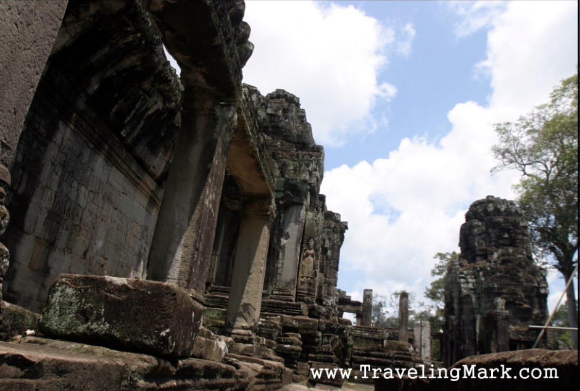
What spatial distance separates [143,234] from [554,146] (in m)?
19.8

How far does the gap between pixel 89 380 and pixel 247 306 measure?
5.70m

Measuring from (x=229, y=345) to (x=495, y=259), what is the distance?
85.0 feet

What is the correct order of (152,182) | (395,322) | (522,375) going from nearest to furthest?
(522,375) → (152,182) → (395,322)

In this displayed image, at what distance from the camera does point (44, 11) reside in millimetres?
2591

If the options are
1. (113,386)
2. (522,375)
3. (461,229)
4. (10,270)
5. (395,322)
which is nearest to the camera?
(113,386)

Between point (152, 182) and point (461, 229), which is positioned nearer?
point (152, 182)

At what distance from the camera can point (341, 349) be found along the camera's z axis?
12.3 m

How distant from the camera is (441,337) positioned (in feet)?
98.3

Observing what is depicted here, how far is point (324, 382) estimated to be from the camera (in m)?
8.60

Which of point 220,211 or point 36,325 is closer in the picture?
point 36,325

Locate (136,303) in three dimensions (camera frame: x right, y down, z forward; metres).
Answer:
(-0.89, 0.63, 2.58)

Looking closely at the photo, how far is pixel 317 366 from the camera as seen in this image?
949 centimetres

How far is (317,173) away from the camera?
13667mm

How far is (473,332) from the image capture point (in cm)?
2590

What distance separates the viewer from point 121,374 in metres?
2.23

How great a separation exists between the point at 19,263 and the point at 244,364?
2.83 metres

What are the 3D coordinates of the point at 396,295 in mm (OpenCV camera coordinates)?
(14910, 13981, 63162)

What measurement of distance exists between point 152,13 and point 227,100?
1.26 metres

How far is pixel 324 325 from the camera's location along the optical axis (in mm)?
10791

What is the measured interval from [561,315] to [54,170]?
3675 centimetres

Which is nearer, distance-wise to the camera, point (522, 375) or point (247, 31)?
point (522, 375)

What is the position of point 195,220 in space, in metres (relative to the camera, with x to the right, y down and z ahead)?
(-0.97, 0.25, 4.55)
